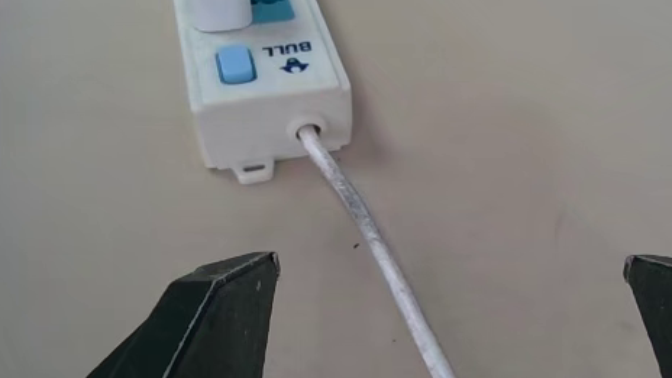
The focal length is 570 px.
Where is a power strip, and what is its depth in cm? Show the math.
Location: (265, 78)
Edge pixels: (179, 41), (322, 18)
Span in the image = √((322 − 179)² + (41 − 18)²) = 145 px
Physical span ≈ 5.5 cm
Distance = focal length × physical span ÷ span in the image = 570 × 5.5 ÷ 145 = 21.6 cm
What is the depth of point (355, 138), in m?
0.237
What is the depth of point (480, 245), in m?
0.206
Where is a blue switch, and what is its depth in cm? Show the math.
Location: (233, 60)
Edge pixels: (217, 68), (253, 61)
Span in the image = √((253 − 217)² + (68 − 61)²) = 37 px
Physical span ≈ 1.2 cm
Distance = focal length × physical span ÷ span in the image = 570 × 1.2 ÷ 37 = 18.5 cm
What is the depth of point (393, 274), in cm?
17.8
